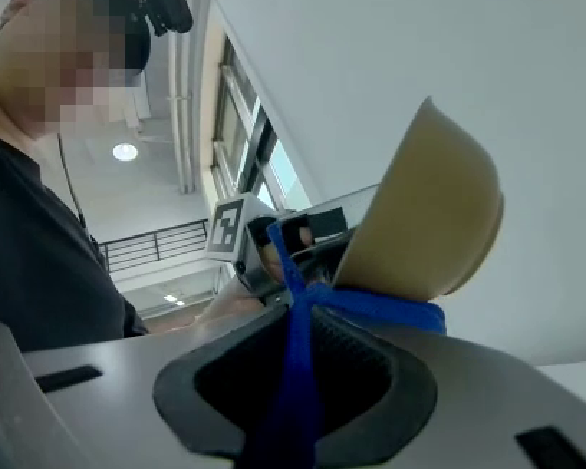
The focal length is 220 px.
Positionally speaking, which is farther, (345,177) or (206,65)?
(206,65)

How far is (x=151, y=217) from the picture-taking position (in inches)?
164.49

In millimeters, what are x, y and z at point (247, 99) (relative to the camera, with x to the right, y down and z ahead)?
(-564, -1610, 2276)

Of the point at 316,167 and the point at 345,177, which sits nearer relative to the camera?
the point at 345,177

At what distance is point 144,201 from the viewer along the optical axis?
13.539 feet

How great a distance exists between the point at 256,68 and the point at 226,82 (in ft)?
6.072

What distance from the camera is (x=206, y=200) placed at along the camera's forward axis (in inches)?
180.32

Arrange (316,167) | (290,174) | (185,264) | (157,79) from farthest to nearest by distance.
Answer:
(185,264), (157,79), (290,174), (316,167)

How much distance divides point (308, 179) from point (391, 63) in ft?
2.033

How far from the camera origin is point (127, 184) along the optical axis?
3.922m

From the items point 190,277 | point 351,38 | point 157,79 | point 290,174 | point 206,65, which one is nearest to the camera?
point 351,38

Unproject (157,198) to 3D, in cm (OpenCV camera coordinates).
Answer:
(-299.1, -71.5, 430.4)

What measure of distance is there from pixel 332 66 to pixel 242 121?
1889mm

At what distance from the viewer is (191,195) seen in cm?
479.7

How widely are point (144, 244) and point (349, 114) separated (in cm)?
467.7

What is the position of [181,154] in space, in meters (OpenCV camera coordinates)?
(-2.257, -1.557, 3.894)

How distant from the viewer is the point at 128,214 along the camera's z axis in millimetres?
3899

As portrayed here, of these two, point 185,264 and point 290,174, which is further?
point 185,264

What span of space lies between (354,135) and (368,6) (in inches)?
17.52

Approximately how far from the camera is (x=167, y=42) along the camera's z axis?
7.136 feet

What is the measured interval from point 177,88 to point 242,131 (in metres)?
1.404

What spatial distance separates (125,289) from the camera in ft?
11.993

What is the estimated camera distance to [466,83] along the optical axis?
0.340 metres
